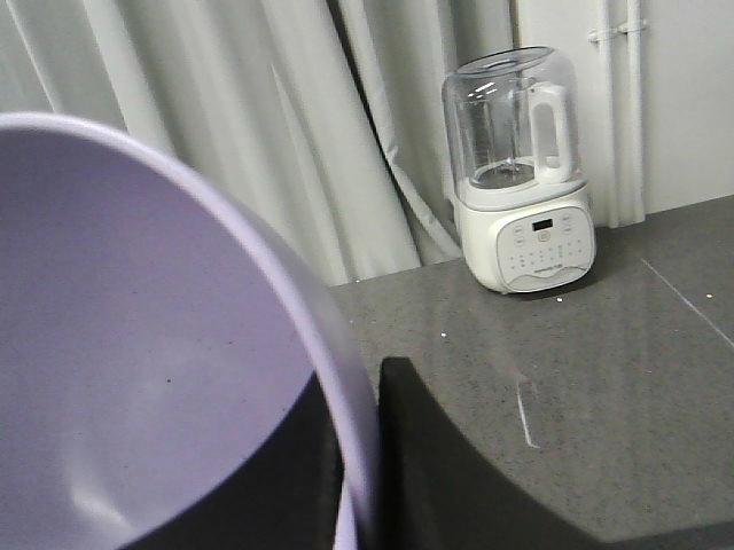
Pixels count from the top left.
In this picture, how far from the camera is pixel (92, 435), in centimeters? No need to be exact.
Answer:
17 centimeters
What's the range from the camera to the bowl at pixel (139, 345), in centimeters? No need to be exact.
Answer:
17 centimeters
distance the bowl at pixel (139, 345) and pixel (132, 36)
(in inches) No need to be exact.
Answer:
36 inches
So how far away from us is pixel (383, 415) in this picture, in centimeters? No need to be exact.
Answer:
9 centimeters
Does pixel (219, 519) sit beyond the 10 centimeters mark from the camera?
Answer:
No
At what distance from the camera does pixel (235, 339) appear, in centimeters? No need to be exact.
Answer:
16 centimeters
